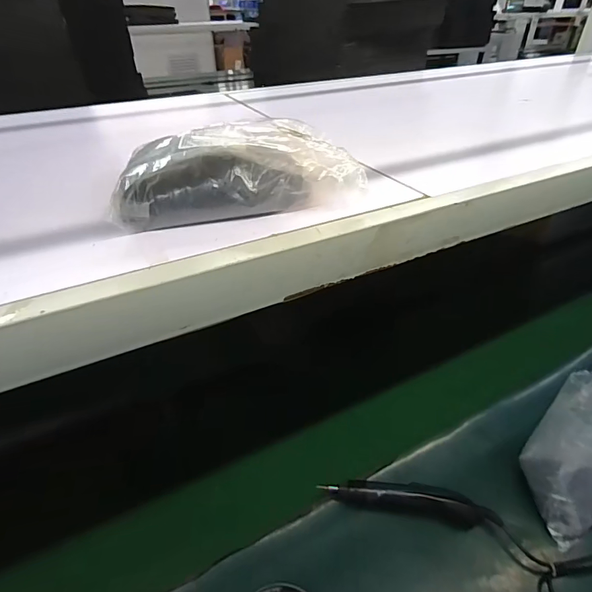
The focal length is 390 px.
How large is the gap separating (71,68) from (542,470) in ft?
4.527

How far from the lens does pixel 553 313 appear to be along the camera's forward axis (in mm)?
1159

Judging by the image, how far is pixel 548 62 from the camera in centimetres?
133.7

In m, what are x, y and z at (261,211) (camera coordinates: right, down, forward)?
(-0.030, -0.075, 0.349)

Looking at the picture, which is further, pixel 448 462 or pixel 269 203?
pixel 448 462

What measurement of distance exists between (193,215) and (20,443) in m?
0.965

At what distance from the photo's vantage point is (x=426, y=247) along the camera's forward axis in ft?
1.264

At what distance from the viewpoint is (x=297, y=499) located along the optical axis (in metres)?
0.631

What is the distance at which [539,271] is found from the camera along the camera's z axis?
4.073 ft

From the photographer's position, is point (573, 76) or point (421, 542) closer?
point (421, 542)

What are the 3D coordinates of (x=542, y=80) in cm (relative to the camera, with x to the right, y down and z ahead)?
(86.0, -74.9, 136.6)

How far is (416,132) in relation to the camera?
1.179 meters

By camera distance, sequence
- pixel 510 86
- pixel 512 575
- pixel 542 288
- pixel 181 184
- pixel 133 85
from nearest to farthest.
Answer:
pixel 181 184 → pixel 512 575 → pixel 542 288 → pixel 510 86 → pixel 133 85

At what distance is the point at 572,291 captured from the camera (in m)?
1.216

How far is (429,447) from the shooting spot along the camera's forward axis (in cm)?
64.0

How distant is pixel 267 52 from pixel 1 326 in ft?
6.213

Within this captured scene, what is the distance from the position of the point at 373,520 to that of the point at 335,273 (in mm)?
453

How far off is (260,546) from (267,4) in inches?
74.09

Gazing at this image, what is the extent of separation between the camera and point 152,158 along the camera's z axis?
34.7 centimetres

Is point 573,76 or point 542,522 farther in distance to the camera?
point 573,76

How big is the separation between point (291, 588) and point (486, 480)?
1.070ft

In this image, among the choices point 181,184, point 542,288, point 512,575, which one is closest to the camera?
point 181,184

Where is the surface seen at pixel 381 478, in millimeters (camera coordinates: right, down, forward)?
(135, 288, 621)
